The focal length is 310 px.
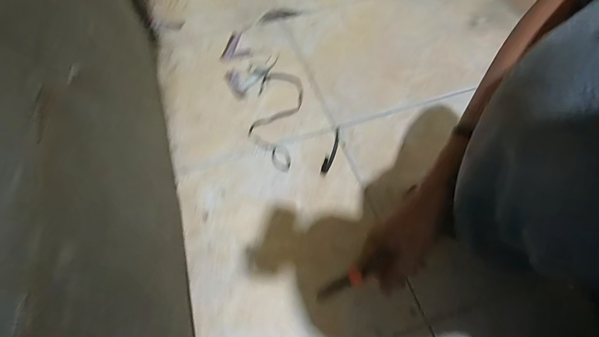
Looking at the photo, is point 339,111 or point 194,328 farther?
point 339,111

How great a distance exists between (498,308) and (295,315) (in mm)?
300

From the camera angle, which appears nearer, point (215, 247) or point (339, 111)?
point (215, 247)

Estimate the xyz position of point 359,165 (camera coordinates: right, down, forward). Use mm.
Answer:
(121, -6, 625)

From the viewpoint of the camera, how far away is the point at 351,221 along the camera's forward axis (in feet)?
1.849

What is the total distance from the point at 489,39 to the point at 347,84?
0.400 meters

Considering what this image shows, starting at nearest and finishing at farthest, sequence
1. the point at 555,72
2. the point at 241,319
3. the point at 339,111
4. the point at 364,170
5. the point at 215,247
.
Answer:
the point at 555,72, the point at 241,319, the point at 215,247, the point at 364,170, the point at 339,111

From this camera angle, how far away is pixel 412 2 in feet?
2.936

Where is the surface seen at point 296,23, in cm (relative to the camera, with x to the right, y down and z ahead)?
(-0.8, -40.1, 86.1)

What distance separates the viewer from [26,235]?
0.688ft

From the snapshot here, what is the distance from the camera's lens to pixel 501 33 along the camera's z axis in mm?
808

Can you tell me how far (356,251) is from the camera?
0.535 metres

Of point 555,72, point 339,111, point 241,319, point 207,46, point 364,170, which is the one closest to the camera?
point 555,72

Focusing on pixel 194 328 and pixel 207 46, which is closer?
pixel 194 328

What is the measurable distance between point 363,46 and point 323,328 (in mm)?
677

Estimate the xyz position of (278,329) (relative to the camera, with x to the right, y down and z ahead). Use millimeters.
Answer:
(-34, 251, 485)

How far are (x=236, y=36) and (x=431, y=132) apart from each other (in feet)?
1.786

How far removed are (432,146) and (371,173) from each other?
0.495 ft

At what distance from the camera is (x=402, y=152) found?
0.643 m

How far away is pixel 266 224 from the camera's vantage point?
562mm

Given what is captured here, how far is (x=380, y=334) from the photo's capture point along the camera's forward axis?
0.479 metres

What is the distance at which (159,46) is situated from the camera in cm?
81.2

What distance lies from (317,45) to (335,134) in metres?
0.288
